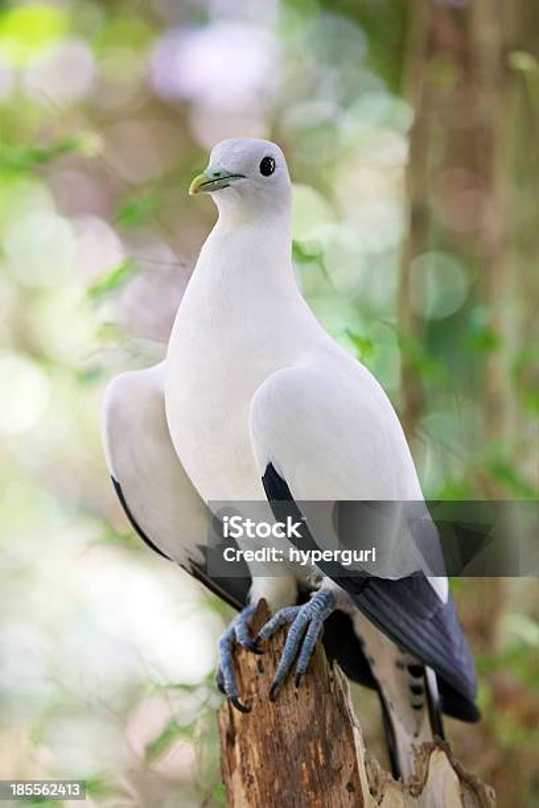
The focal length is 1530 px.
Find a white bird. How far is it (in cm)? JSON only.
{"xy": [283, 450], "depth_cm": 80.7}
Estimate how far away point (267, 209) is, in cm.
86.8
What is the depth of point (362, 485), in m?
0.83
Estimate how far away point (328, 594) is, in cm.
87.0
